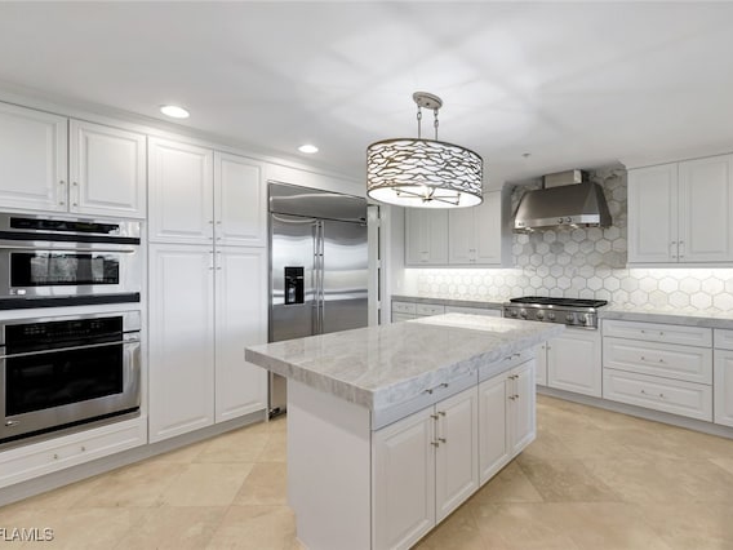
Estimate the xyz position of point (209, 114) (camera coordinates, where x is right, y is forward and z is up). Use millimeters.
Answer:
(-1043, 2502, 1073)

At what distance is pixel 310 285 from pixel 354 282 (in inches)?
22.9

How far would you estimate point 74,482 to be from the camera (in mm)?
2377

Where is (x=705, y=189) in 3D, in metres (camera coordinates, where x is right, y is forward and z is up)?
(2.85, 3.03, 0.72)

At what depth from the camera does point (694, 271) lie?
10.9ft

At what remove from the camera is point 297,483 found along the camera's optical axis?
1.74 m

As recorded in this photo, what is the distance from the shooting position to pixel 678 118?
95.1 inches

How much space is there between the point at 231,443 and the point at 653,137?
157 inches

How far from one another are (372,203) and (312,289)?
5.21 ft

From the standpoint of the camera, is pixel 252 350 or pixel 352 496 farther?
pixel 252 350

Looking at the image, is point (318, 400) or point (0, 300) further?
point (0, 300)

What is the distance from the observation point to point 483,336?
2097mm

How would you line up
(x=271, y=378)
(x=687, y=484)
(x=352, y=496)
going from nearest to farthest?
(x=352, y=496) < (x=687, y=484) < (x=271, y=378)

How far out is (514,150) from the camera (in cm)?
315

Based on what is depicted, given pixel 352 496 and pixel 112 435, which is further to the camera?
pixel 112 435

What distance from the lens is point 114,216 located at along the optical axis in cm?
247

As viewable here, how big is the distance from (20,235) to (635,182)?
15.3 feet

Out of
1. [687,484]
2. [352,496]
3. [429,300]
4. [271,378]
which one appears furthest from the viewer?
[429,300]

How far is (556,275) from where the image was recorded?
13.6ft

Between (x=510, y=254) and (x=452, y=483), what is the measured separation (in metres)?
3.22

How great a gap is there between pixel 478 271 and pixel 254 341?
3.01 meters

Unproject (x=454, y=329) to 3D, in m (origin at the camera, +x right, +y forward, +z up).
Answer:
(0.56, 2.33, -0.35)

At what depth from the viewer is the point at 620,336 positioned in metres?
3.29
